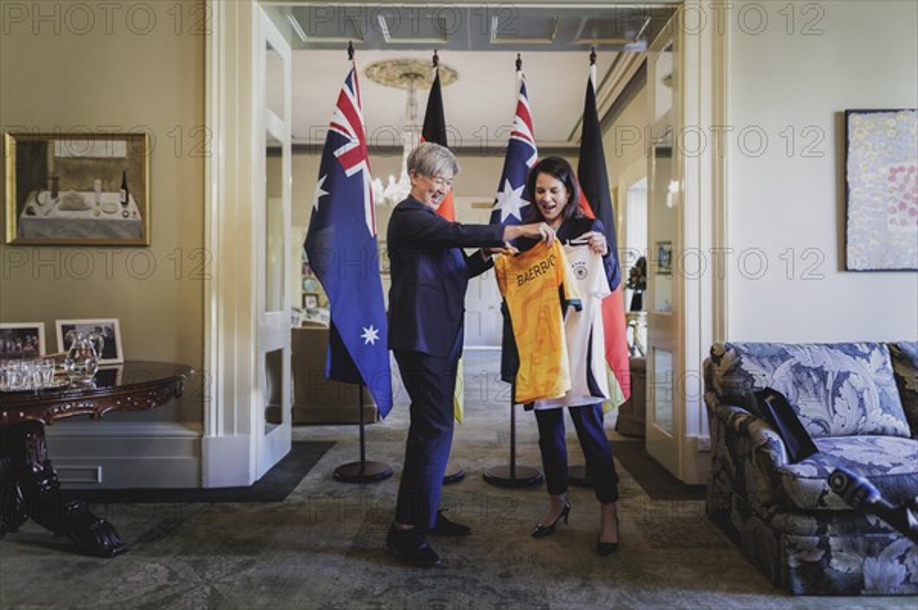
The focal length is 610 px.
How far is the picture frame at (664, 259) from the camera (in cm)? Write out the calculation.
Opposite edges: (664, 241), (664, 274)
Physical span ≈ 18.3 cm
Span in pixels = 274 - 241 = 33 px
Distance from the camera = focal length × physical span / span in pixels = 610 × 18.3 / 33 = 338.3 cm
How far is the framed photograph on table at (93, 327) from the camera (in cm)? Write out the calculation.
Opposite edges: (56, 342), (121, 342)
Physical span ≈ 32.2 cm
Span in pixels = 121 - 56 = 65 px
Distance from the camera = focal length × physical span / span in pixels = 610 × 32.2 / 65 = 302.2 cm
